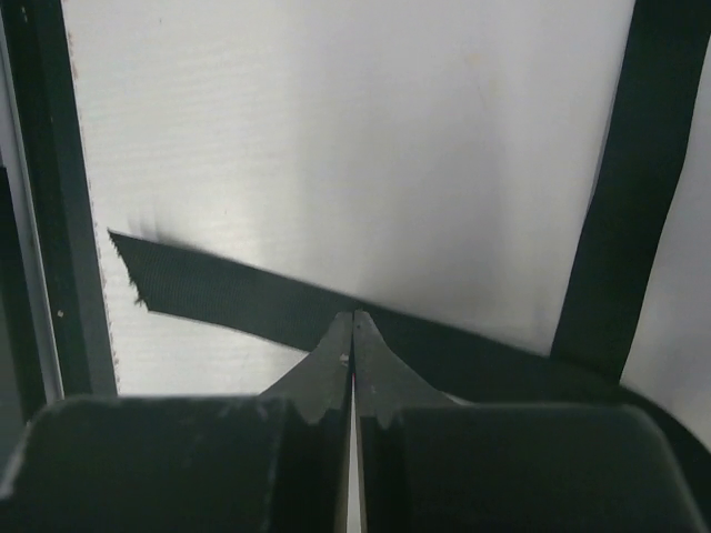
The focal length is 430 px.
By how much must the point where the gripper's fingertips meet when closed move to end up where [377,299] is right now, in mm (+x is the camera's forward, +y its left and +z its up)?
(3, -8, 8)

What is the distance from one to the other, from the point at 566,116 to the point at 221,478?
14.9 cm

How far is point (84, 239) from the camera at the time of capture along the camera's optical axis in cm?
15.9

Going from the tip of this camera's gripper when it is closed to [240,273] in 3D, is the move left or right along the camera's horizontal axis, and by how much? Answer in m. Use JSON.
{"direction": "left", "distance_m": 0.040}

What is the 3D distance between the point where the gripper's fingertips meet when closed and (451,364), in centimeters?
3.8

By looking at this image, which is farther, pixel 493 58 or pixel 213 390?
pixel 213 390

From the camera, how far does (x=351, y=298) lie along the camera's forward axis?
152 millimetres

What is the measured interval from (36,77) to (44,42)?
0.48 inches

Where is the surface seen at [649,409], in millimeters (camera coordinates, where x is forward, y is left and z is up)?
(149, -102, -48)

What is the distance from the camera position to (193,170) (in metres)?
0.15

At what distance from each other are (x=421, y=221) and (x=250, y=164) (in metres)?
0.06

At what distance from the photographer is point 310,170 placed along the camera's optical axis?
0.486 feet

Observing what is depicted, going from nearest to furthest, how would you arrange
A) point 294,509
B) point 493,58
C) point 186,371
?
point 294,509 < point 493,58 < point 186,371

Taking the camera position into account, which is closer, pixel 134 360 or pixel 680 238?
pixel 680 238

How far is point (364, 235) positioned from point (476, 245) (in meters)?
0.04

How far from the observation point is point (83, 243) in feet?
0.52

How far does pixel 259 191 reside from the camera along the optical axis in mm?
150

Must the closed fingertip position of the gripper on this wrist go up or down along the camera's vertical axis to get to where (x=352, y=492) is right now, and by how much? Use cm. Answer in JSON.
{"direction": "down", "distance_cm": 4.1}

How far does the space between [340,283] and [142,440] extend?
0.12m

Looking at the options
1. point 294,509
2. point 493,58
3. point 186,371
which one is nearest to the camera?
point 294,509

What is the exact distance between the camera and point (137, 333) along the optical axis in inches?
6.34

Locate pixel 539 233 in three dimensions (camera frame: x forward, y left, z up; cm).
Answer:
(14.5, -6.1, 1.3)

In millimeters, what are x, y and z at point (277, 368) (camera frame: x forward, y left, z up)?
(158, 29, -35)

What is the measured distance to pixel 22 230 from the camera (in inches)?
6.39

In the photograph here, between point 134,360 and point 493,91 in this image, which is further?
point 134,360

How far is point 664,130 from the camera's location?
13.7cm

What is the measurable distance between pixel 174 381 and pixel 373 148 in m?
0.11
